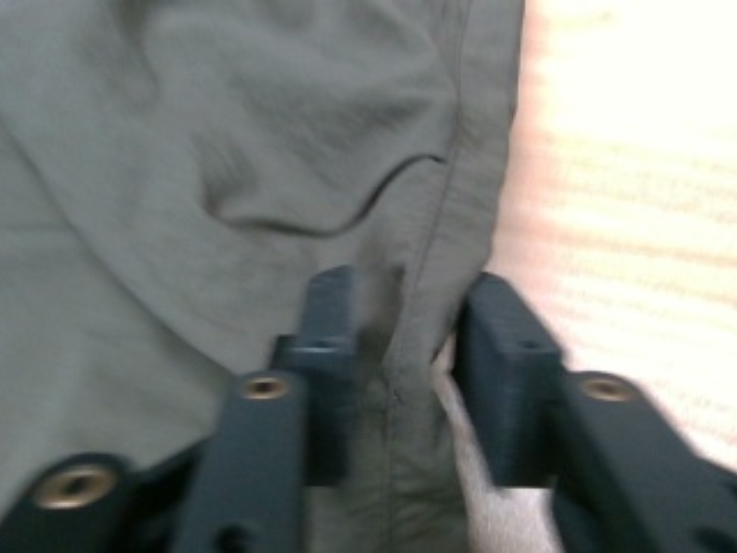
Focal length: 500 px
which is deeper the spot at (x=111, y=243) or the spot at (x=595, y=388)
Reply in plain English. Answer: Measured from the camera, the farther of the spot at (x=111, y=243) and the spot at (x=595, y=388) is the spot at (x=111, y=243).
Report the depth value at the spot at (x=314, y=35). Reply in plain English. Answer: Along the camera's viewing axis, the spot at (x=314, y=35) is 18.4 cm out.
distance from camera to the spot at (x=581, y=259)? Reply in plain English. Answer: The camera sees the spot at (x=581, y=259) at a depth of 14.9 cm.
